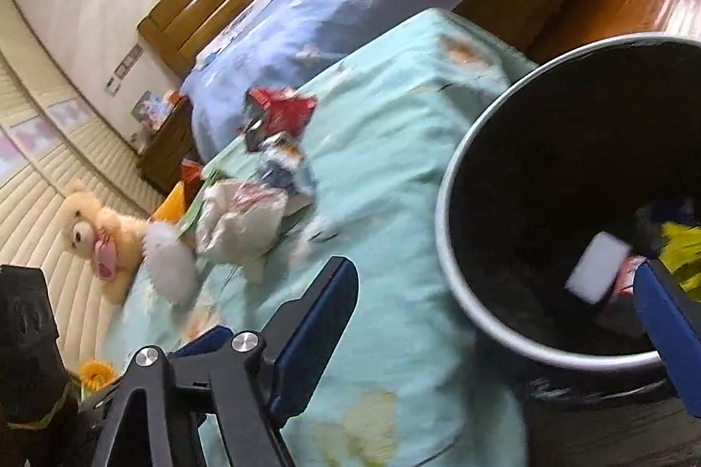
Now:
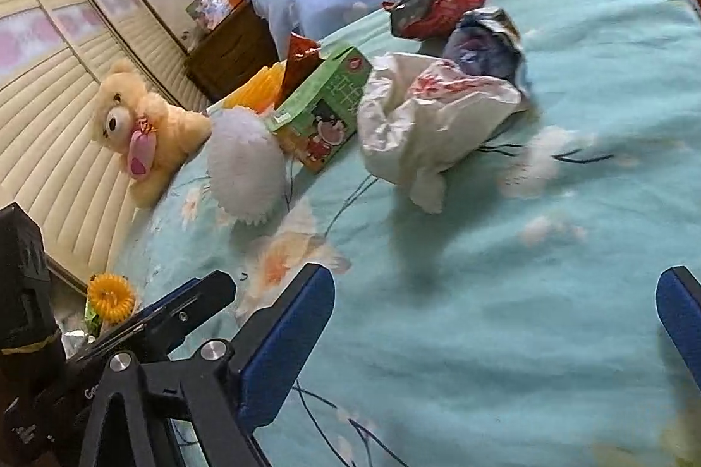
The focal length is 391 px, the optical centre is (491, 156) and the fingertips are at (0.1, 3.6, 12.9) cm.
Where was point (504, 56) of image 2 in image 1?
[283, 172]
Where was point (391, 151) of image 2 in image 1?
[212, 251]
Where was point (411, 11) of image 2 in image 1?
[258, 131]
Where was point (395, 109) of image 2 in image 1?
[217, 222]
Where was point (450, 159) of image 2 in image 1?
[263, 247]
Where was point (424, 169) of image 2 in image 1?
[247, 256]
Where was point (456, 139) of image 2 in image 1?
[256, 235]
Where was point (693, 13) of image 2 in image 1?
[432, 95]
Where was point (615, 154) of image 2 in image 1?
[338, 233]
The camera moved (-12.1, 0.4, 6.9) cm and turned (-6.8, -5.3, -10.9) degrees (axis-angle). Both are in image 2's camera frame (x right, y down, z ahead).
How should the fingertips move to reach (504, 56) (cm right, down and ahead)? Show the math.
Match in image 1: (283, 172)
Lens distortion: too large to triangulate
Depth ~ 18.0 cm
Right of the camera = (x - centre x) * depth / focal length = (504 - 491) * 18.0 / 391 = 0.6 cm
Down from the camera = (y - centre y) * depth / focal length = (56 - 156) * 18.0 / 391 = -4.6 cm
Offset = (right, down, depth) - fingertips = (0.6, -4.6, 18.0) - (0.1, 3.6, 12.9) = (0.5, -8.2, 5.1) cm
Between the fingers? no
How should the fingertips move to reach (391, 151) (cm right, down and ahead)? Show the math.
Match in image 1: (212, 251)
Lens distortion: too large to triangulate
Depth ~ 13.8 cm
Right of the camera = (x - centre x) * depth / focal length = (391 - 491) * 13.8 / 391 = -3.5 cm
Down from the camera = (y - centre y) * depth / focal length = (151 - 156) * 13.8 / 391 = -0.2 cm
Offset = (right, down, depth) - fingertips = (-3.5, -0.2, 13.8) - (0.1, 3.6, 12.9) = (-3.6, -3.8, 0.9) cm
Between the fingers? no
